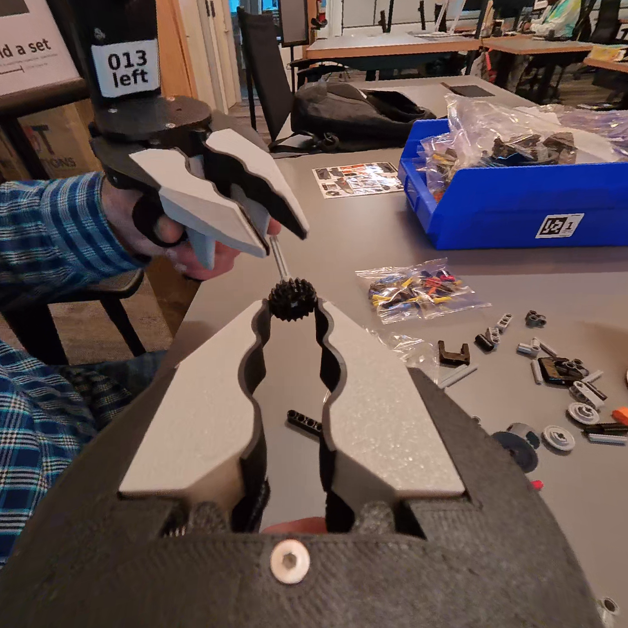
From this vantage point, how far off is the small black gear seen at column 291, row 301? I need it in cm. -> 13.7 cm
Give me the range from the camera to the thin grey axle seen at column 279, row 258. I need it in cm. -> 19.7 cm
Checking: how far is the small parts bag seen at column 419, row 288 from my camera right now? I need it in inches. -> 14.2 in
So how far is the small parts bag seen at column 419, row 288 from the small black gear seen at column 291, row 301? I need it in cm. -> 25.4 cm
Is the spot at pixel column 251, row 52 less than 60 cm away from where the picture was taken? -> no
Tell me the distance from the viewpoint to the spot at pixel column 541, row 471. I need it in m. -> 0.223 m
